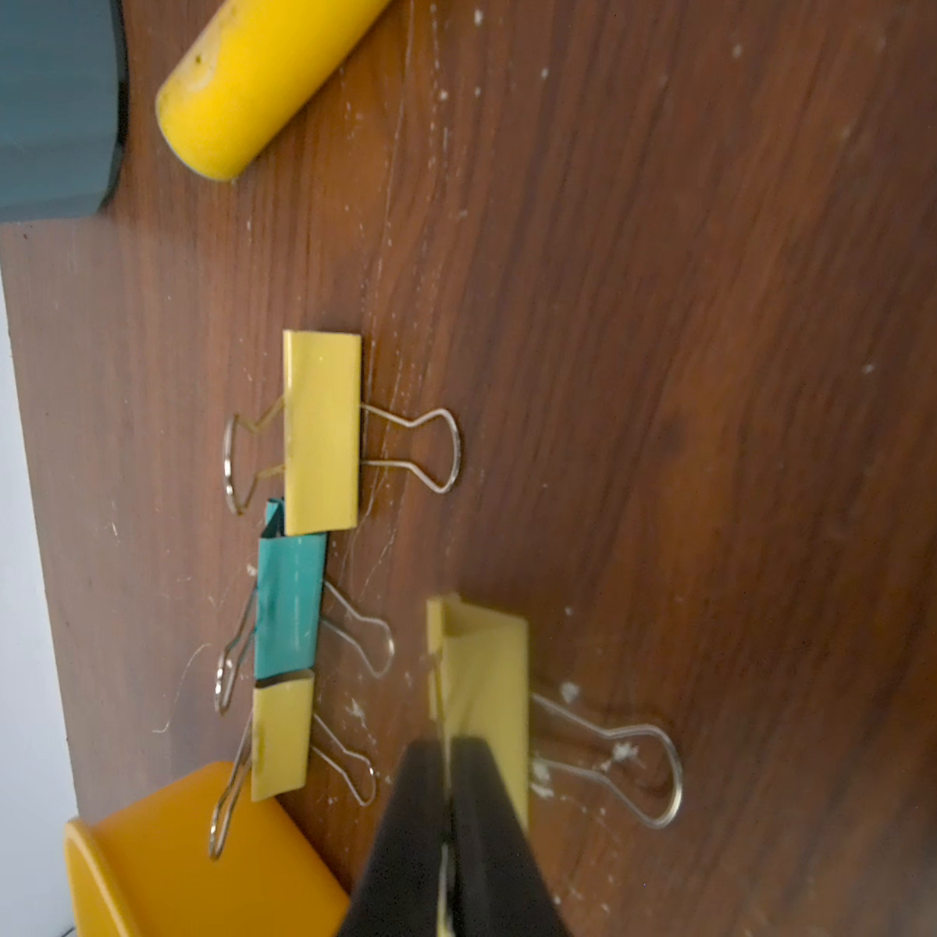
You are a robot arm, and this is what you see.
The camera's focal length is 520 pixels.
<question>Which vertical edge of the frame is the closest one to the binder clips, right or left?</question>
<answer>Left</answer>
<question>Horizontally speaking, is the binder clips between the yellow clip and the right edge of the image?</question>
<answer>No</answer>
